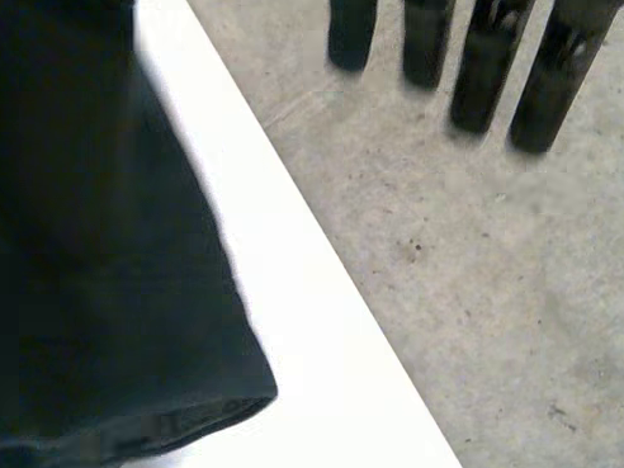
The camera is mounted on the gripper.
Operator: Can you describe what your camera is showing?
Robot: A piece of dark fabric lies on a white surface beside a speckled grey floor, with four dark gripper fingers reaching in from the top right.
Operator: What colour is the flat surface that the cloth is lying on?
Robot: White
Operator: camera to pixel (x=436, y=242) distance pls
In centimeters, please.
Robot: 49.9 centimetres.
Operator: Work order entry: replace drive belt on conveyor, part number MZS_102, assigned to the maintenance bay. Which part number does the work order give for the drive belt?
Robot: The work order gives the part number MZS_102.
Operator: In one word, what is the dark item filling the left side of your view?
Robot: Fabric
